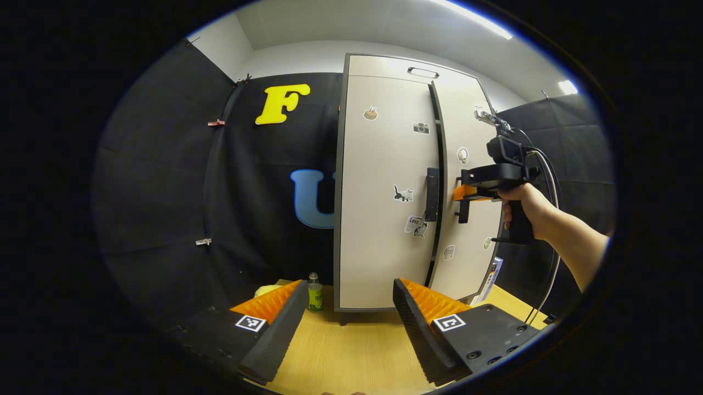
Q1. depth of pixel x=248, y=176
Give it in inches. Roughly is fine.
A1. 30 inches.

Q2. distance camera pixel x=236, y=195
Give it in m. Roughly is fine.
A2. 0.77 meters.

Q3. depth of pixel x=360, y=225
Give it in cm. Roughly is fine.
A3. 43 centimeters.

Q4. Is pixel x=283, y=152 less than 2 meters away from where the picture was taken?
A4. Yes.

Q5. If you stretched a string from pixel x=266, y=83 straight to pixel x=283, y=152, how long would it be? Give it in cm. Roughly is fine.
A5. 58 centimeters.

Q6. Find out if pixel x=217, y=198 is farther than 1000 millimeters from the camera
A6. No.

